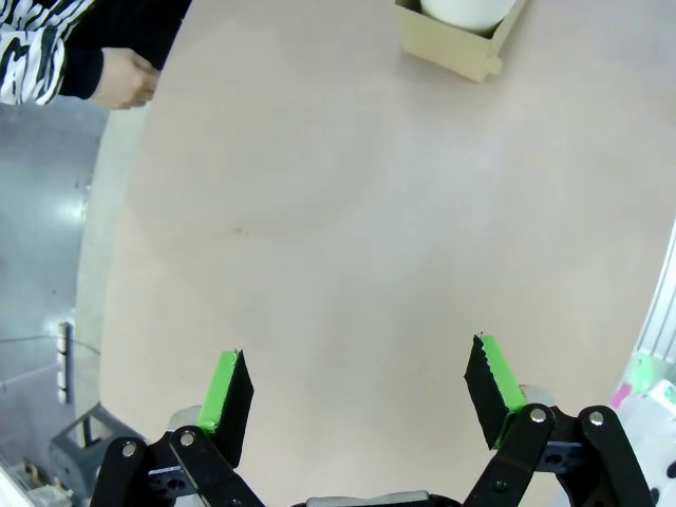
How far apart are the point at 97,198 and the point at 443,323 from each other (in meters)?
1.73

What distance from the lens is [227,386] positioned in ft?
0.38

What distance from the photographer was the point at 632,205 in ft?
0.98

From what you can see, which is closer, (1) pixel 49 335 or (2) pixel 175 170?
(2) pixel 175 170

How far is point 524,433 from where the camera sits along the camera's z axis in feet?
0.27

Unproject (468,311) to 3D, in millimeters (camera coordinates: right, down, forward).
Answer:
(123, 49, 346)

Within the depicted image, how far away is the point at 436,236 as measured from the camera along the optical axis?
1.140 ft

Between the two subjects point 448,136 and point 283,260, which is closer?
point 448,136

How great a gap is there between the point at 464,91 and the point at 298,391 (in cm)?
34.9

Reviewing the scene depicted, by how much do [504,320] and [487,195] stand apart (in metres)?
0.12

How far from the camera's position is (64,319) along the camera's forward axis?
1.66m

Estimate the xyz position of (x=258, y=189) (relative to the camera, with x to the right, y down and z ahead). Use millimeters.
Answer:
(-82, -71, 384)

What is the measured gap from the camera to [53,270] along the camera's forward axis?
1.65 m

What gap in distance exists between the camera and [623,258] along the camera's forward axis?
0.998ft

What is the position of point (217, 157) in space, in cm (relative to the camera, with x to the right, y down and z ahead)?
(-13.1, -11.0, 39.2)

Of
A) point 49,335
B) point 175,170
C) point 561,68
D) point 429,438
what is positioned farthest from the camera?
point 49,335

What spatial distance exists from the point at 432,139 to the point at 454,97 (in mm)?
48

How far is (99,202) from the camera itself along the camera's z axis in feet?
5.01

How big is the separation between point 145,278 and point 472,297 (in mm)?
371

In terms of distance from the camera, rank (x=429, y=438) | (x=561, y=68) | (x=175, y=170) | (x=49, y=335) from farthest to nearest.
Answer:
(x=49, y=335), (x=175, y=170), (x=429, y=438), (x=561, y=68)

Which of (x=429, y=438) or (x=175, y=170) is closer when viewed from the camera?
(x=429, y=438)

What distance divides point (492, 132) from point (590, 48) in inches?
6.16

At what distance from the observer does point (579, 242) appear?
1.034 ft
